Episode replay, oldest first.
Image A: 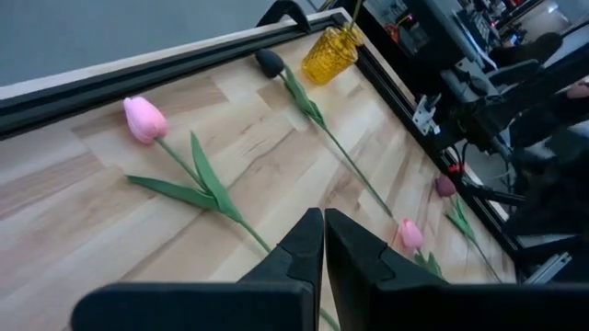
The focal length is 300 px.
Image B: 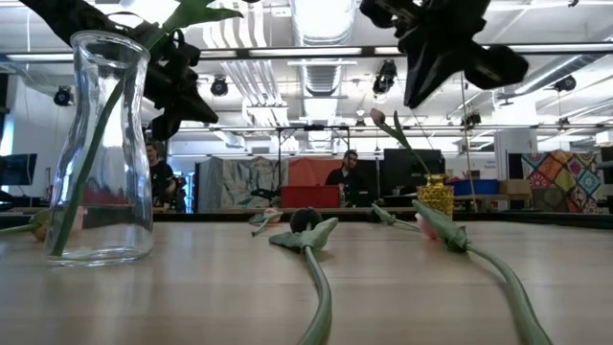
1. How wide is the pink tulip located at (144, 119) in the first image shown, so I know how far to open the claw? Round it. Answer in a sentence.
Side to side, the width of the pink tulip located at (144, 119) in the first image shown is about 0.03 meters.
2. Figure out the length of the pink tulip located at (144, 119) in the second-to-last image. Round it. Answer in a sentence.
The span of the pink tulip located at (144, 119) in the second-to-last image along its longest direction is 0.04 meters.
